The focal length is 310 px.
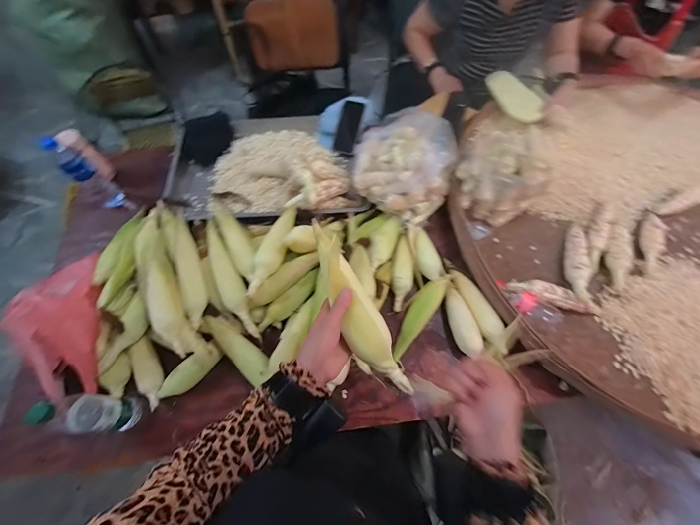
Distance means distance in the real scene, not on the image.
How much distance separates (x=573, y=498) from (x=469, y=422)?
4.300 feet

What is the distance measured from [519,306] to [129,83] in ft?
6.788

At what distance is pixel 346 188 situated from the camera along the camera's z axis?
34.96 inches

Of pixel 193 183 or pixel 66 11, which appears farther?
pixel 66 11

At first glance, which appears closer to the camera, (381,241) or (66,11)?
(381,241)

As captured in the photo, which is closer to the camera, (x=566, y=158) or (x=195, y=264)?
(x=195, y=264)

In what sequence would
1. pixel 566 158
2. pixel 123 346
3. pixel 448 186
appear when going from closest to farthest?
pixel 123 346 → pixel 448 186 → pixel 566 158

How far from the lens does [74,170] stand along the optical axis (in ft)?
2.676

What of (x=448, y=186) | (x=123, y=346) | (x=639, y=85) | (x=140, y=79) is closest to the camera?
(x=123, y=346)

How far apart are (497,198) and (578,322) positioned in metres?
0.369

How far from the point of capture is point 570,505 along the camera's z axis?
47.11 inches

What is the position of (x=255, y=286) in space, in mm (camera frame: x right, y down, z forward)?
(-204, 52, 675)

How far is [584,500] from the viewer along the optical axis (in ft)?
3.897

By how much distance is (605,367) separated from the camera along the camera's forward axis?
72.6 centimetres

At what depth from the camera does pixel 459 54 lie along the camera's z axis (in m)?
1.084

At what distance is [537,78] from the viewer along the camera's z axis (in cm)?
110.2

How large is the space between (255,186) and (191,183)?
0.224 m

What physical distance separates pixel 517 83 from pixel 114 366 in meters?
1.463

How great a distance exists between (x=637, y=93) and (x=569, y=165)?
1.628 feet

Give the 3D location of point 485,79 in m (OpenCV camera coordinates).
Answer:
(0.482, -0.653, 1.119)

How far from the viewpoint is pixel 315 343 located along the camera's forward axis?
394 mm

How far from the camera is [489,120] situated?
109.8 cm

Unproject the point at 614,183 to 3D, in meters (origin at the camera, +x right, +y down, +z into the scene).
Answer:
(0.791, -0.236, 0.937)
